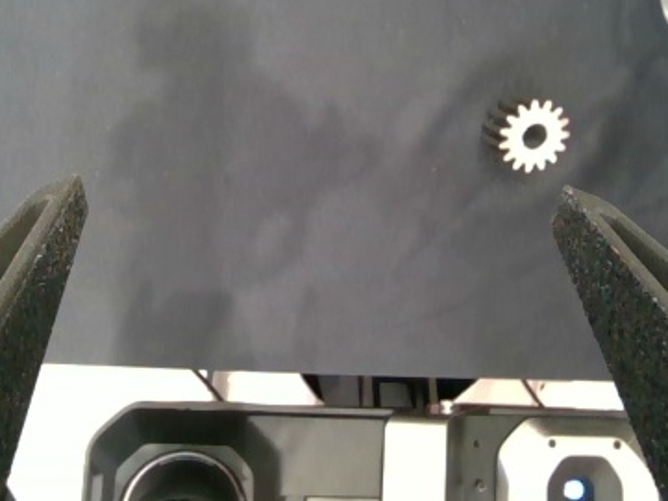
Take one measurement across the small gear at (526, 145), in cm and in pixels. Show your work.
Actual size ≈ 4.0 cm
Edges: (522, 103), (530, 171)
Size in the image = √((530 - 522)² + (171 - 103)²) = 68 px
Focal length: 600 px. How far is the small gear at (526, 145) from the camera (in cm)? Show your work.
Distance = focal length × actual size / size in the image = 600 × 4.0 / 68 = 35.3 cm
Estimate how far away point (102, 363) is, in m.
0.40
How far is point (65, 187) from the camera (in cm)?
11.7
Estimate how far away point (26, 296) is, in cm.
9.4
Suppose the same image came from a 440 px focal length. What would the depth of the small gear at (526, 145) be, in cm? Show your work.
Distance = focal length × actual size / size in the image = 440 × 4.0 / 68 = 25.9 cm
